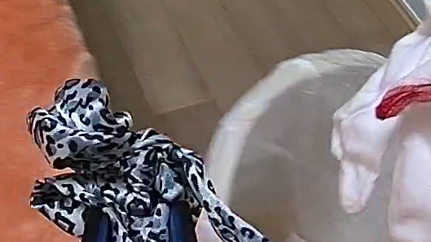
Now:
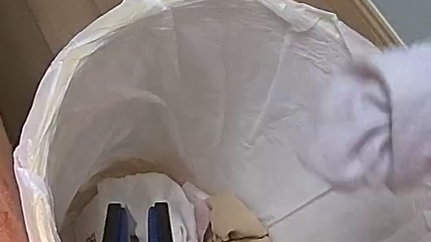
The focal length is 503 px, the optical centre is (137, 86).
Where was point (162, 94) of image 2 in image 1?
[293, 150]
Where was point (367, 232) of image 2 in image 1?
out of view
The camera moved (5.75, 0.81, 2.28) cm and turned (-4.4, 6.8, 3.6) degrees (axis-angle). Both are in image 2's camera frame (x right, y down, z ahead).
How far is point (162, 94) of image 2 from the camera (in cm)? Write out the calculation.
Same point in image 1: (293, 150)
Lens distortion: too large to triangulate
Depth by eye ≈ 35.4 cm
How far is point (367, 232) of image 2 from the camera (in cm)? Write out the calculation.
Same point in image 1: out of view, so can't triangulate
Depth by eye ≈ 31.9 cm
